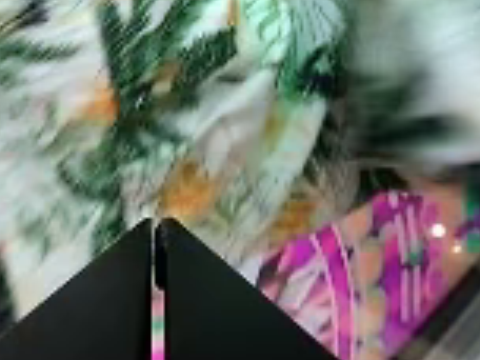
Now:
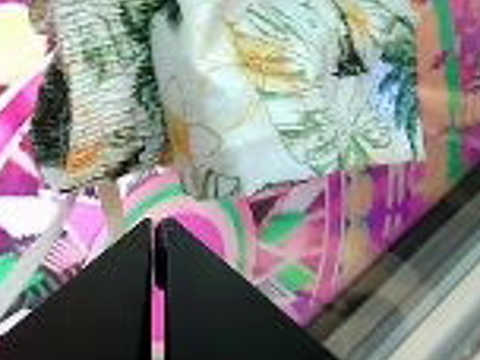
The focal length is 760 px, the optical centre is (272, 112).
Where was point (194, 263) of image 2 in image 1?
on the gripper
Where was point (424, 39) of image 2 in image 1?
hidden
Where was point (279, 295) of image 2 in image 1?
out of view
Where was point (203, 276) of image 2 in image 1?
on the gripper
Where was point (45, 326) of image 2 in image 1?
on the gripper
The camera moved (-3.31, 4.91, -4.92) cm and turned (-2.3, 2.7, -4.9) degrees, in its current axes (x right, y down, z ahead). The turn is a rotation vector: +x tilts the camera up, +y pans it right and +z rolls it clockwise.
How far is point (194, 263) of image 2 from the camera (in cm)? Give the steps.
In image 1: it moves with the camera, so can't triangulate
Depth ≈ 13.5 cm
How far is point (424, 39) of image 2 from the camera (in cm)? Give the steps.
In image 1: hidden, so can't triangulate
Depth ≈ 58.5 cm
